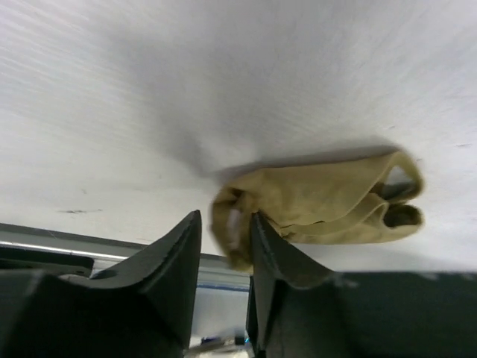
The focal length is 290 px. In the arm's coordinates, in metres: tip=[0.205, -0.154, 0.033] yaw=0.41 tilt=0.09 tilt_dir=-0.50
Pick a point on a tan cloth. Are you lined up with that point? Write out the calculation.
Tan cloth: pixel (346, 201)
Going straight down, the gripper lands at: (226, 189)
Offset right in the image ≈ 0.063 m
Offset up in the image ≈ 0.001 m
Image right, in the arm's axes = (cos(yaw), sin(yaw)) = (cos(0.41), sin(0.41)) = (0.917, 0.399)
Image up, in the arm's axes = (-sin(yaw), cos(yaw)) = (-0.399, 0.917)
Move = offset right × image right + offset up × image up = 0.063 × (0.917, 0.399) + 0.001 × (-0.399, 0.917) = (0.057, 0.026) m
New position = tip + move = (0.205, -0.154) + (0.057, 0.026) = (0.262, -0.128) m
Distance to move = √(0.057² + 0.026²) = 0.063 m
Lined up (within 0.02 m)? 0.063 ≥ 0.02, so no
